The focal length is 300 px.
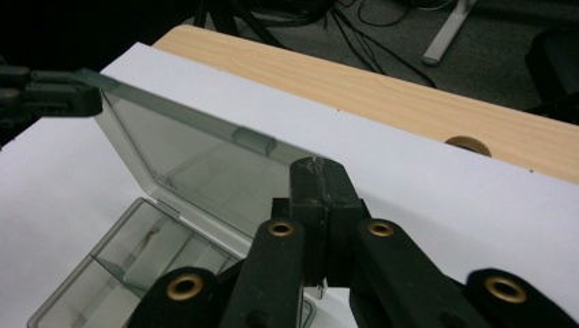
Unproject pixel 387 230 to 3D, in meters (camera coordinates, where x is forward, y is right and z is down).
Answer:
(0.072, 0.024, 0.016)

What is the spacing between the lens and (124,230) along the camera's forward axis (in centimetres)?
28.2

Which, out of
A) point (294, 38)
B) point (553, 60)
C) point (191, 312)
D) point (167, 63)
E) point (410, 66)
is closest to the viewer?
point (191, 312)

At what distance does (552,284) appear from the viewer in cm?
22.7

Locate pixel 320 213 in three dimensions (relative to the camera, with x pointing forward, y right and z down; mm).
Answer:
(79, 8, 13)

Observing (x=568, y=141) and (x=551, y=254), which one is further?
(x=568, y=141)

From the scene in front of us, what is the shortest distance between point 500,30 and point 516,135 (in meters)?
1.345

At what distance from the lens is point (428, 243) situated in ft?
0.847

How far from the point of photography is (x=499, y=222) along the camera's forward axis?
0.846 ft

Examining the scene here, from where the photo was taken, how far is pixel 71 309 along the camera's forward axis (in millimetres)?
258

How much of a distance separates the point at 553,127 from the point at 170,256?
0.420 meters

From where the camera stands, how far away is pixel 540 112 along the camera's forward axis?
0.625 metres

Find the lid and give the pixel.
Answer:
(190,157)

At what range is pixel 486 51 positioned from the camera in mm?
1272

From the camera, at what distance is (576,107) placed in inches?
21.47

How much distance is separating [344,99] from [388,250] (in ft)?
1.166

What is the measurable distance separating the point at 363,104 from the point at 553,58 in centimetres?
56.5

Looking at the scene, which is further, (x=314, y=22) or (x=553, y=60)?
(x=314, y=22)
